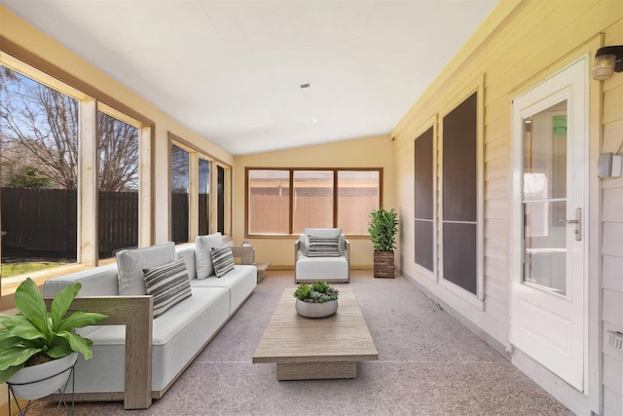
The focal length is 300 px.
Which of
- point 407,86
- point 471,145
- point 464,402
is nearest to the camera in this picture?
point 464,402

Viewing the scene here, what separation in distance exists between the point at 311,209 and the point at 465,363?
454 centimetres

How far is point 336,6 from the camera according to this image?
2176mm

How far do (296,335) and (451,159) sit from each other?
9.02 feet

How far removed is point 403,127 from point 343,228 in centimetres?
241

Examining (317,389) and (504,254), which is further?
(504,254)

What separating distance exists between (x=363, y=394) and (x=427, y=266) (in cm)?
278

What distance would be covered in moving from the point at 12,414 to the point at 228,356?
4.36 ft

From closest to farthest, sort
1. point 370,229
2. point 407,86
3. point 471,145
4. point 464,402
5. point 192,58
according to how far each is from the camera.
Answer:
1. point 464,402
2. point 192,58
3. point 471,145
4. point 407,86
5. point 370,229

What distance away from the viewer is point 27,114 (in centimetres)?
212

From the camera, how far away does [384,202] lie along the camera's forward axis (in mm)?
6492

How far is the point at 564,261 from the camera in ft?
6.45

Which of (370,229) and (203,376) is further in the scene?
(370,229)

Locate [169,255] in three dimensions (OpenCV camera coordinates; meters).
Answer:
(-1.38, 0.47, 2.94)

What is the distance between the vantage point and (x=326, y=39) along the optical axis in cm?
257

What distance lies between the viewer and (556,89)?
2.01m

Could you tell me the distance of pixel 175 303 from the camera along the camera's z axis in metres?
2.59

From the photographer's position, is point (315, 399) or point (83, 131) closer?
point (315, 399)

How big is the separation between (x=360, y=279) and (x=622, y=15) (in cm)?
462

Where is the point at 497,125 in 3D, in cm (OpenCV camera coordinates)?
(170, -75, 273)

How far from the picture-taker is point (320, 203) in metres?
6.61

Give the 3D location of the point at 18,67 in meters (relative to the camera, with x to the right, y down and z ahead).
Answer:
(-1.95, -0.93, 2.00)

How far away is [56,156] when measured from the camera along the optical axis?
2369mm
